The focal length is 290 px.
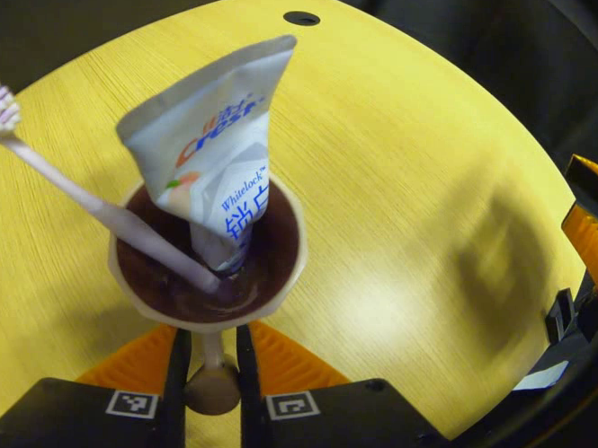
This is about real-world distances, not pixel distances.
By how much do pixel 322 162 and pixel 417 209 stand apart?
0.334 feet

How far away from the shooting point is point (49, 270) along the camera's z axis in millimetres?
171

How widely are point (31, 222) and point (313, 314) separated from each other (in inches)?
10.35

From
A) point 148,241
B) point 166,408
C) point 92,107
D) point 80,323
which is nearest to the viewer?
point 166,408

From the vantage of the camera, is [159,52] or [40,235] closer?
[40,235]

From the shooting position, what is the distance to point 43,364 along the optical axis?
5.69 inches

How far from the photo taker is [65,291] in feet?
0.56

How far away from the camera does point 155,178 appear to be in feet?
0.20

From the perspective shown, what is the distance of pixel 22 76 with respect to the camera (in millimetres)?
173

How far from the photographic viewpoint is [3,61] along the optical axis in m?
0.14

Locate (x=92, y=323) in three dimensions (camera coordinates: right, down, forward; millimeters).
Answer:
(-153, 96, 171)

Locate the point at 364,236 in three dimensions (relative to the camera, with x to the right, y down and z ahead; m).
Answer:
(0.055, 0.013, 0.237)

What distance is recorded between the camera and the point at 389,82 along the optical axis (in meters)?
0.30

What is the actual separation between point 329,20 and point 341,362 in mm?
472

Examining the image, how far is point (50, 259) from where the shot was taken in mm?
174

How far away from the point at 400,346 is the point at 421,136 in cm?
22.9

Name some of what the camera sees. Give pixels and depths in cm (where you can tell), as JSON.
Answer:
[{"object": "cup", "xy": [207, 259]}, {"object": "toothpaste", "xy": [218, 147], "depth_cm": 7.3}, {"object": "wooden desktop", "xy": [406, 161], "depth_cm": 26.7}, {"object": "toothbrush", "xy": [65, 183]}]

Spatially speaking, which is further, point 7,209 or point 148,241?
point 7,209
